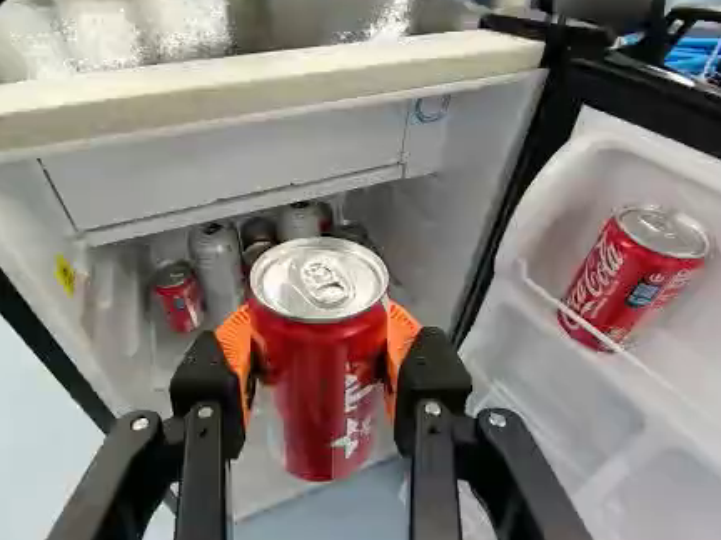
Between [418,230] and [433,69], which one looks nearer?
[433,69]

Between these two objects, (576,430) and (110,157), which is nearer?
(110,157)

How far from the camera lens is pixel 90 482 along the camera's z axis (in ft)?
0.33

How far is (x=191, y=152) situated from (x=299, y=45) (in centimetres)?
11.7

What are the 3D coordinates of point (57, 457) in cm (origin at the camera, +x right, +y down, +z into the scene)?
(-62.4, 39.0, 77.2)

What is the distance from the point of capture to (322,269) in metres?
0.16

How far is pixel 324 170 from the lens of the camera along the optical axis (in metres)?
0.38

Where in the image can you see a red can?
[321,384]

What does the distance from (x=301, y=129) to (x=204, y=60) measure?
101 mm

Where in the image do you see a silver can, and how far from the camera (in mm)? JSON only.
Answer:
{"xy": [217, 269], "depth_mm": 501}

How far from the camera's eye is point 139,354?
45.7 centimetres

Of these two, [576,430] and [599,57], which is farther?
[576,430]

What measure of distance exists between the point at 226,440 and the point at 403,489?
2.616 feet

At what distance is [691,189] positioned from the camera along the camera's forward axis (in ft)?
0.89

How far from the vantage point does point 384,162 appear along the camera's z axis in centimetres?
41.9

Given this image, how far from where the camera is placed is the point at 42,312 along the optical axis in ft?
0.89

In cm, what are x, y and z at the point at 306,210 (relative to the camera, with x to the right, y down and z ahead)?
(-7.4, -8.0, 53.4)

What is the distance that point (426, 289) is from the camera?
1.802 feet

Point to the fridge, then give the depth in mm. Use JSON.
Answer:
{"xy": [206, 104], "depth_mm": 228}

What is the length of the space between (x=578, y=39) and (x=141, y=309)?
0.54 meters
